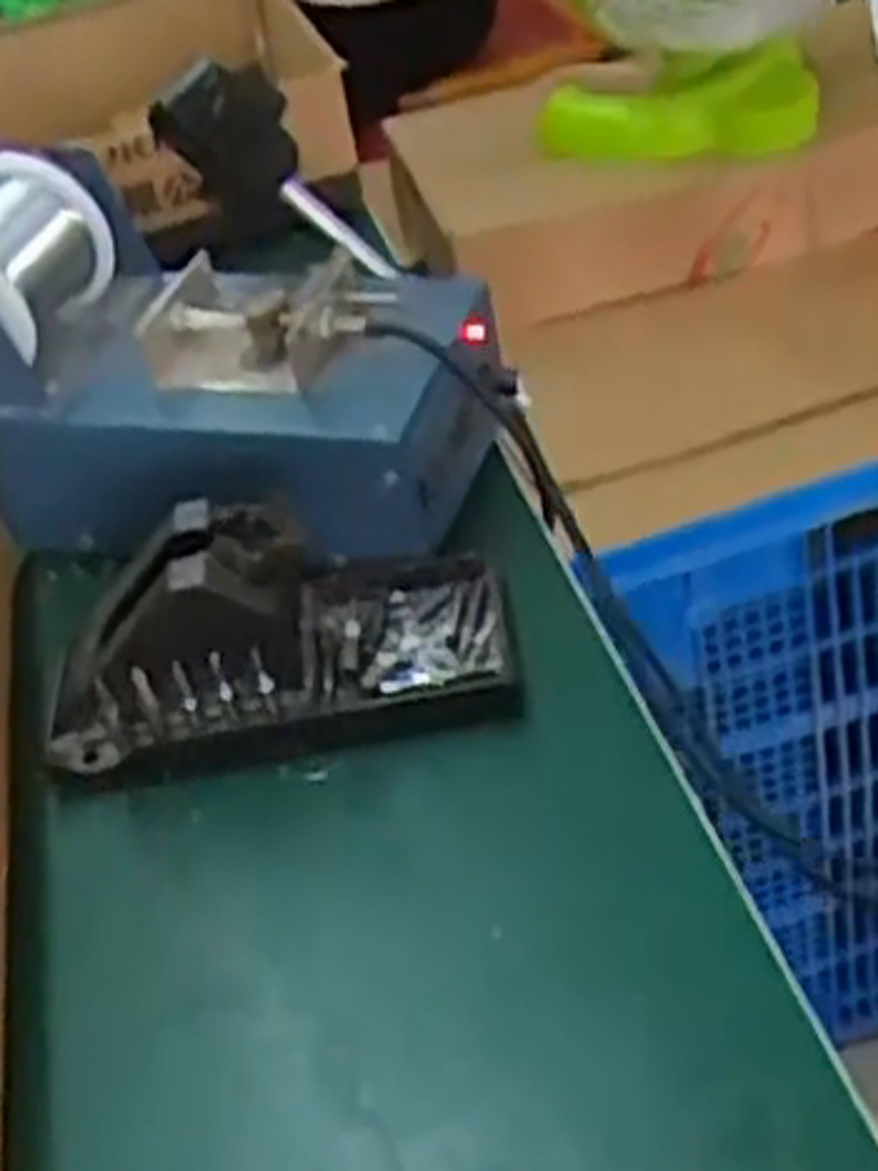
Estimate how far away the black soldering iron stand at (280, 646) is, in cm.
54.7
